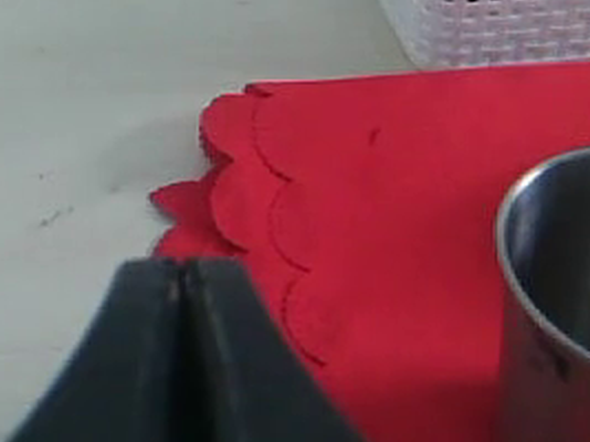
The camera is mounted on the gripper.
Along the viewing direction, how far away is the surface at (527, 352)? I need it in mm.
around 269 mm

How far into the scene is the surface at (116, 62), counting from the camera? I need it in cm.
around 44.4 cm

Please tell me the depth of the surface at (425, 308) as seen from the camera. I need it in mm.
around 356 mm

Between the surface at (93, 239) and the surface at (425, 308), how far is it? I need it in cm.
around 11.2 cm

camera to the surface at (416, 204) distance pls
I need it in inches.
around 15.1 in

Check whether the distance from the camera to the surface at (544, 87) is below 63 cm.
yes

